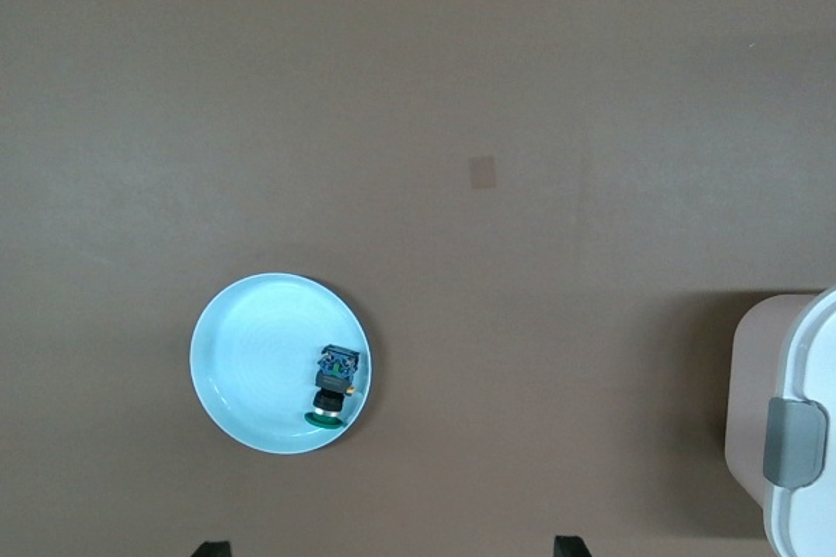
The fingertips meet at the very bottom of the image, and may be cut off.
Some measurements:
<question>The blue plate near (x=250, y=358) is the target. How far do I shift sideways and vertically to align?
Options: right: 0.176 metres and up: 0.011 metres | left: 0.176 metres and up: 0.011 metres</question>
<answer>left: 0.176 metres and up: 0.011 metres</answer>
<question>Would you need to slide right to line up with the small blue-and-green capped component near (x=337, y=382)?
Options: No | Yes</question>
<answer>No</answer>
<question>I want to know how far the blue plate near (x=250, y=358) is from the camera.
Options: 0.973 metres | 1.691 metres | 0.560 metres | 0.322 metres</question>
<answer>0.560 metres</answer>
